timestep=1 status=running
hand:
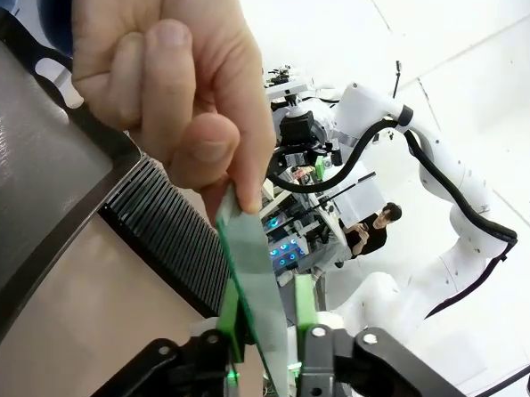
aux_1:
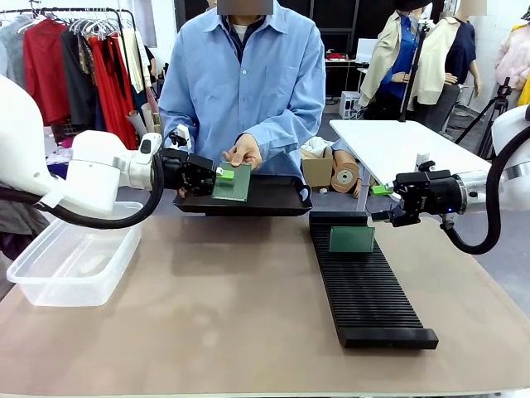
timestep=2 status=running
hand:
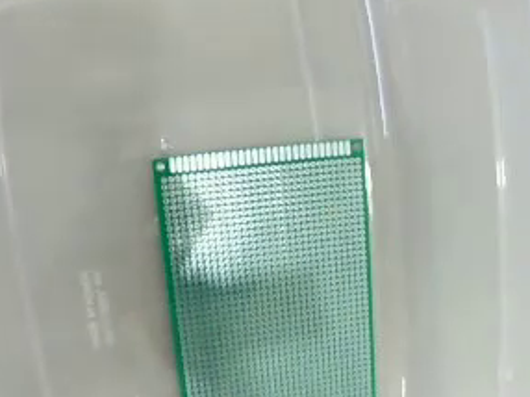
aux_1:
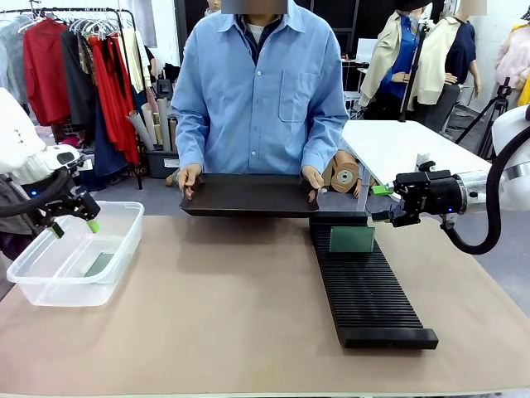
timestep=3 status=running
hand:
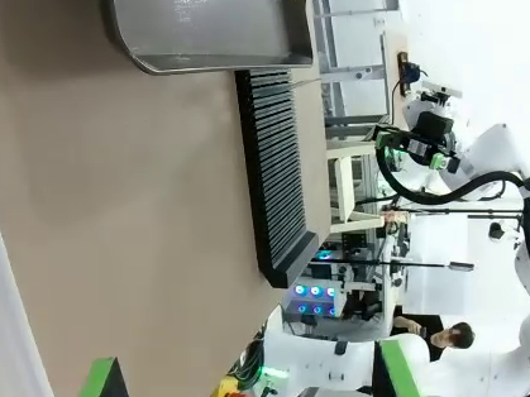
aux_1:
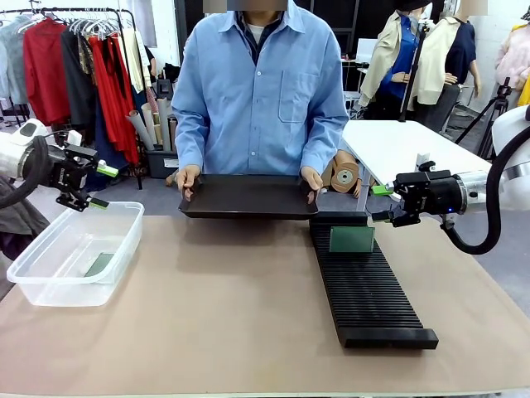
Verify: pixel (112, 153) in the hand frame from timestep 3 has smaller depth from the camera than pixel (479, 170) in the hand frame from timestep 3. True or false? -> True.
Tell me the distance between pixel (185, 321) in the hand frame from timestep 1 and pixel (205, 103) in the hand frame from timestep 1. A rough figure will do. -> Around 0.4 meters.
